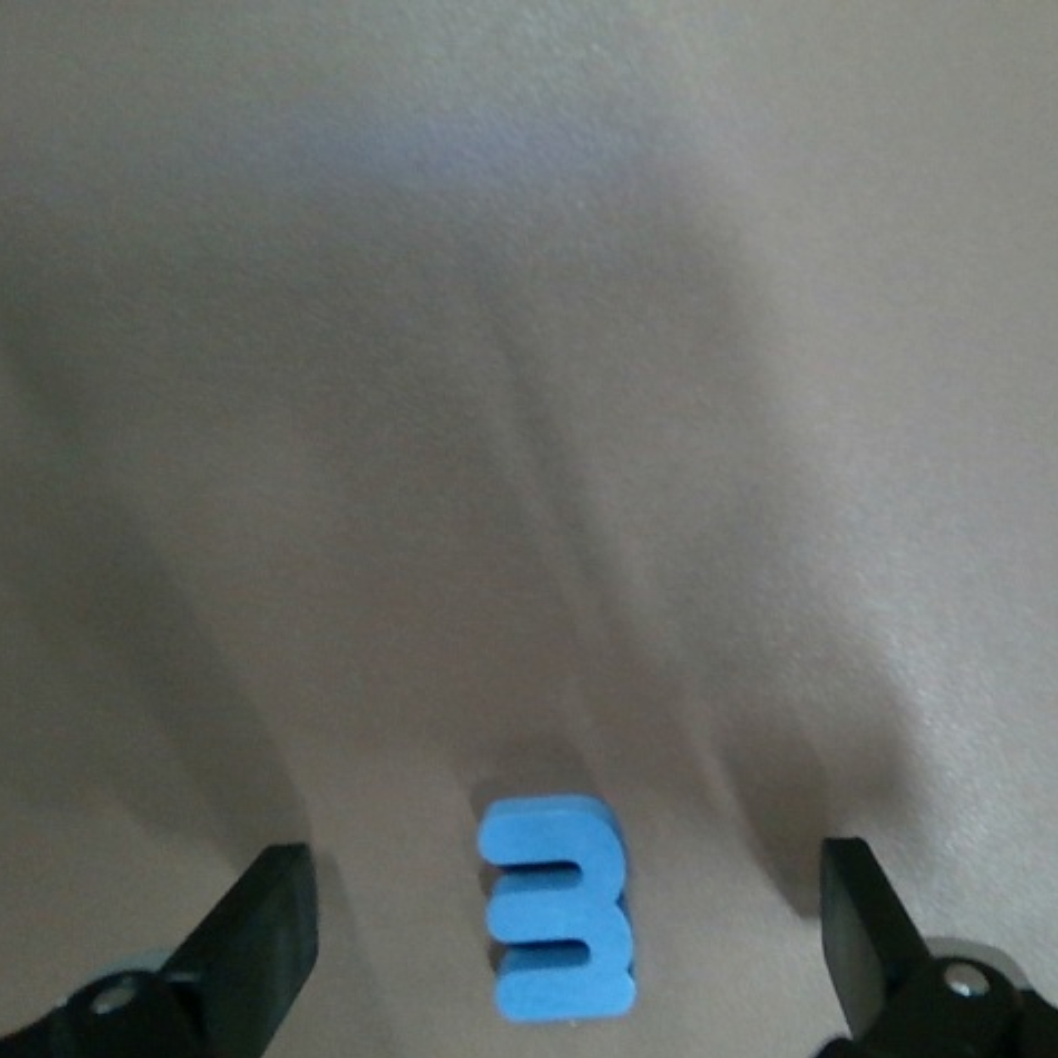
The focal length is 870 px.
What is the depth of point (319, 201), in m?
0.14
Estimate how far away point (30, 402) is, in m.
0.14
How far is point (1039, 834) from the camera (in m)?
0.15
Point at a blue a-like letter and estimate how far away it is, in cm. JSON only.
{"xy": [555, 907], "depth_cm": 14.1}
